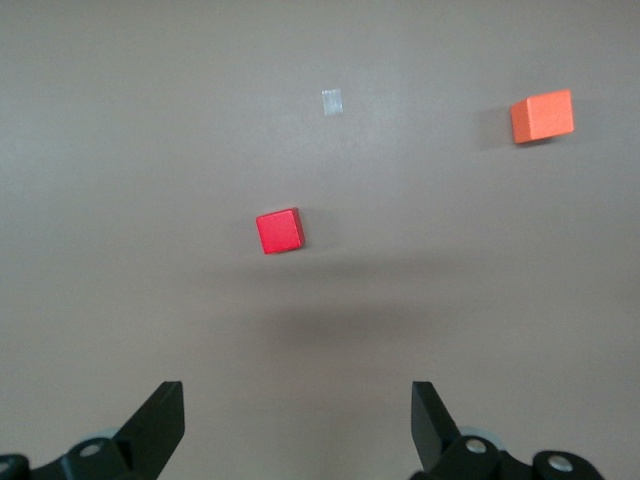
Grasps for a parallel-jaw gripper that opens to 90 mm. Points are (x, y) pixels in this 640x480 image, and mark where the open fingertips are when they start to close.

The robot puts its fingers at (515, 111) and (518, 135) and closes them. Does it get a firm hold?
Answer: No

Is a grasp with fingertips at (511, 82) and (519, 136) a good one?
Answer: No

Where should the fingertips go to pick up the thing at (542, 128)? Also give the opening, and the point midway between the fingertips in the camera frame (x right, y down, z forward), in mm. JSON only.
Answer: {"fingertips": [[536, 90], [542, 147]], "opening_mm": 70, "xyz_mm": [272, -158, 483]}

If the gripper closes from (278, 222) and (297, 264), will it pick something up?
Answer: No

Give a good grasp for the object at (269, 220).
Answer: [[256, 236], [308, 223]]

